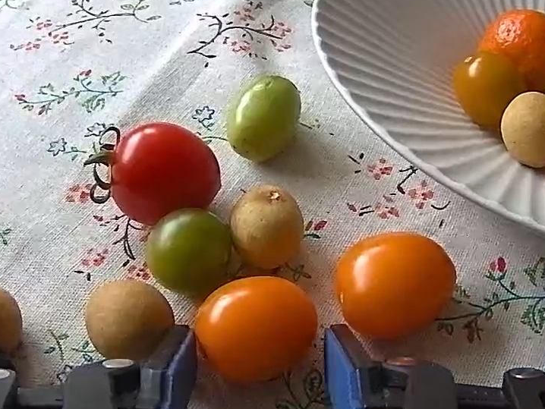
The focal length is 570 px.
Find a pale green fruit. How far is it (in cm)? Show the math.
Position in the image: (264, 117)
Edge pixels: (251, 161), (274, 74)
Size in the image = √((274 - 251)² + (161 - 74)²) = 90 px
Physical size ≈ 3.4 cm
Depth = focal length · physical size / size in the image = 570 · 3.4 / 90 = 21.5 cm
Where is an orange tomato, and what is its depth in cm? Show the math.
Position in the image: (256, 327)
Edge pixels: (241, 278), (274, 378)
Size in the image = √((274 - 241)² + (378 - 278)²) = 105 px
Physical size ≈ 2.9 cm
Depth = focal length · physical size / size in the image = 570 · 2.9 / 105 = 15.7 cm
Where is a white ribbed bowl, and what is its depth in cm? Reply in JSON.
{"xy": [385, 10], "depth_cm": 23.3}
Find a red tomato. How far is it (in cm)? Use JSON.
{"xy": [165, 172], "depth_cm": 18.0}
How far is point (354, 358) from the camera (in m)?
0.11
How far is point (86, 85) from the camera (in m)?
0.25
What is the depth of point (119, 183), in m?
0.18
